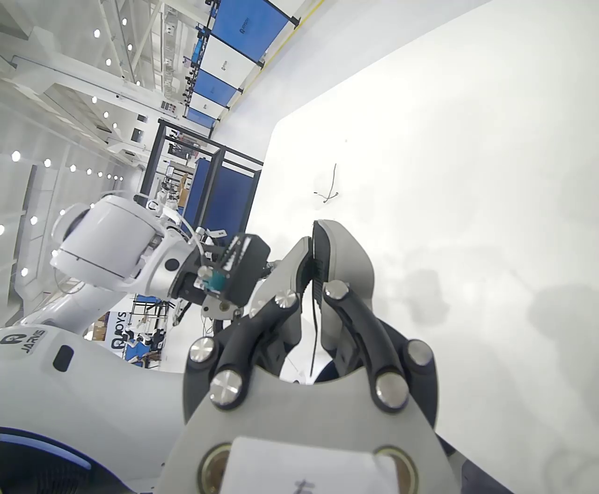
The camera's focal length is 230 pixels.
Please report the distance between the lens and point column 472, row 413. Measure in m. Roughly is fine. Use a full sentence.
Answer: The distance between the lens and point column 472, row 413 is 0.23 metres.
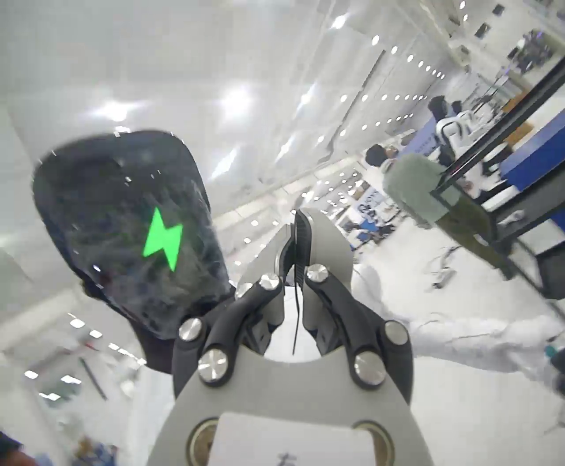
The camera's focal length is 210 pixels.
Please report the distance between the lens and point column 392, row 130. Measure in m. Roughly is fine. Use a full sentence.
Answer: The distance between the lens and point column 392, row 130 is 6.09 metres.
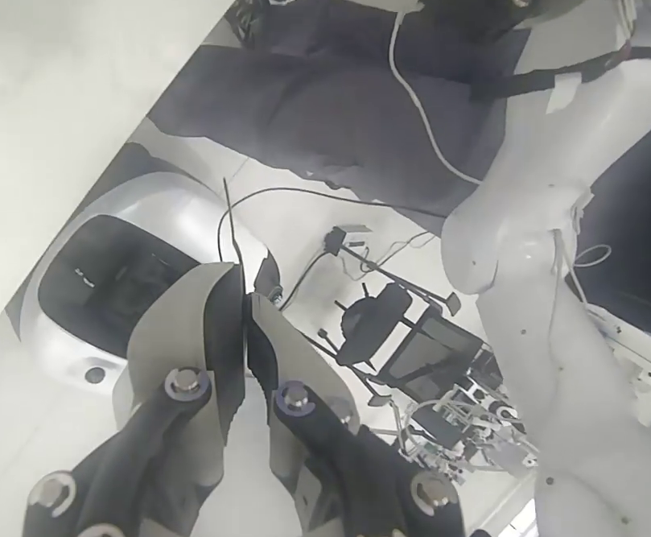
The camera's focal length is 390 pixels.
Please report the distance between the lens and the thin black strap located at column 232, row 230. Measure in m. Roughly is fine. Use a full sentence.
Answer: The distance between the lens and the thin black strap located at column 232, row 230 is 0.97 metres.
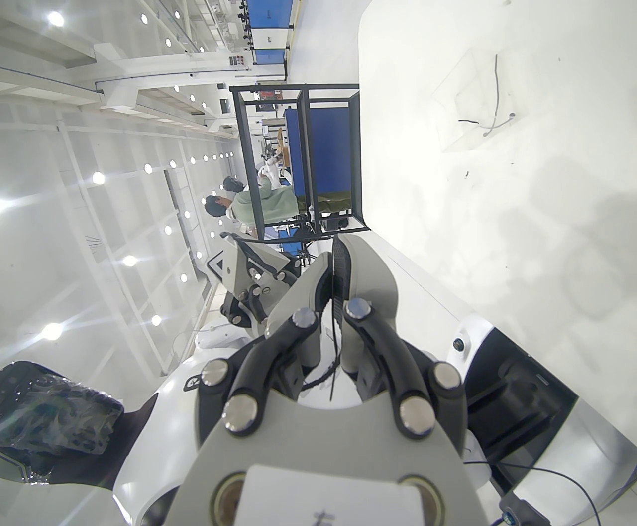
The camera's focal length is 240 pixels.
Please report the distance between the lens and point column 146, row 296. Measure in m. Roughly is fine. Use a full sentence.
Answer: The distance between the lens and point column 146, row 296 is 4.41 metres.
